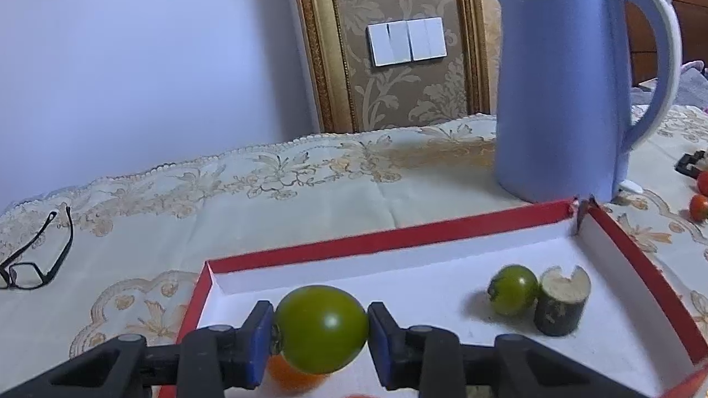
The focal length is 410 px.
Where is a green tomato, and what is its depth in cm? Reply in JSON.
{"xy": [321, 329], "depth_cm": 12.7}
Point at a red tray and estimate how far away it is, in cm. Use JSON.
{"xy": [654, 270], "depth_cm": 20.7}
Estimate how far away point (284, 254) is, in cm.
31.5
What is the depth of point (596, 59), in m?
0.28
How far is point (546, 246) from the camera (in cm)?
30.0
